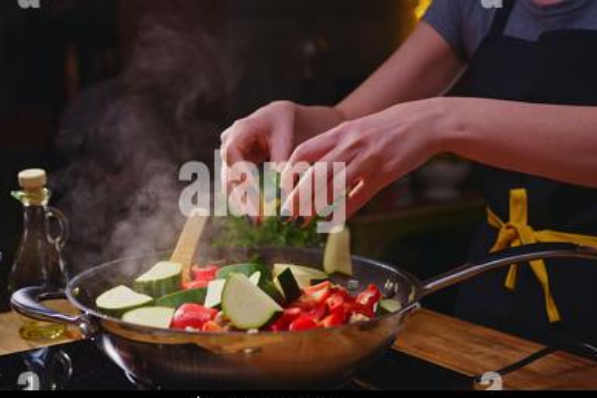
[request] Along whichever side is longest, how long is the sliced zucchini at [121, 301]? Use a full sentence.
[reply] The real-world length of the sliced zucchini at [121, 301] comes to approximately 5.2 cm.
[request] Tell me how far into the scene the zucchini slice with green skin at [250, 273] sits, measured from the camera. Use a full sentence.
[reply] The zucchini slice with green skin at [250, 273] has a depth from the camera of 118.4 cm.
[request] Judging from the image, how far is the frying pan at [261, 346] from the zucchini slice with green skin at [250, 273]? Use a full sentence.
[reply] The straight-line distance between the frying pan at [261, 346] and the zucchini slice with green skin at [250, 273] is 19.0 cm.
